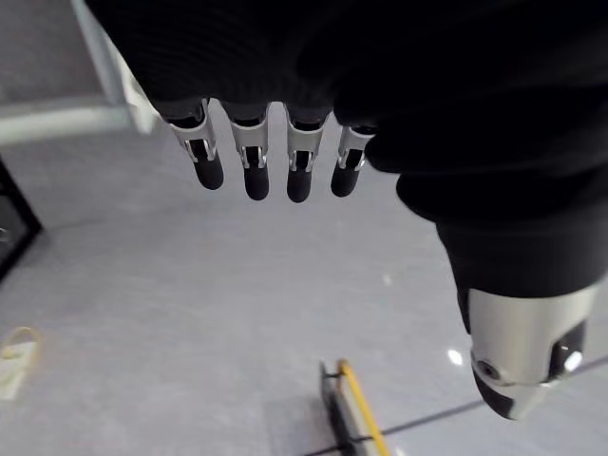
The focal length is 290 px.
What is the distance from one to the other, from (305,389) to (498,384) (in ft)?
1.615

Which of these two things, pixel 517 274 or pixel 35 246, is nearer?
pixel 517 274

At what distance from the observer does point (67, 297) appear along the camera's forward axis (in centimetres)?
83.0

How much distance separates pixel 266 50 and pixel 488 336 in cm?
18.6

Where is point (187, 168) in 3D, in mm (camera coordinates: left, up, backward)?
(543, 294, -1248)

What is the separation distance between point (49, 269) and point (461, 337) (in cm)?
124.9

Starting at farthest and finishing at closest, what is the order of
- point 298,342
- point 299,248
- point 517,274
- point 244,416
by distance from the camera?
point 299,248
point 298,342
point 244,416
point 517,274

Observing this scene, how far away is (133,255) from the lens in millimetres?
990

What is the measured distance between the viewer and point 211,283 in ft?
2.849

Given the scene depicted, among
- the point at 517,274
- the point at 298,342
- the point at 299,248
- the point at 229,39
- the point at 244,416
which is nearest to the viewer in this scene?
the point at 229,39

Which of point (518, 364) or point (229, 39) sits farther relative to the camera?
point (518, 364)

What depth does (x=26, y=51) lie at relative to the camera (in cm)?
92.8

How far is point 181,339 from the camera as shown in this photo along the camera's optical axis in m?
0.706

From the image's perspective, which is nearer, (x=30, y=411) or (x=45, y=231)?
(x=30, y=411)

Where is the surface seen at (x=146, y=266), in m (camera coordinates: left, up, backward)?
(0.542, -0.098, -0.939)

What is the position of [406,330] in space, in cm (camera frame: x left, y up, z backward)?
(-23.3, -23.4, -71.8)

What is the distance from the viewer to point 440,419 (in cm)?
54.5

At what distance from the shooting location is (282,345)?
0.689 meters

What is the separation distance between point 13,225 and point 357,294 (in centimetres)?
114.8

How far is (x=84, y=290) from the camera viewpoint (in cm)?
85.5

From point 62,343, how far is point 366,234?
0.932 meters

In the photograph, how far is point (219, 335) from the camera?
2.339 ft

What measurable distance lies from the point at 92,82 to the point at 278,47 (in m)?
1.280
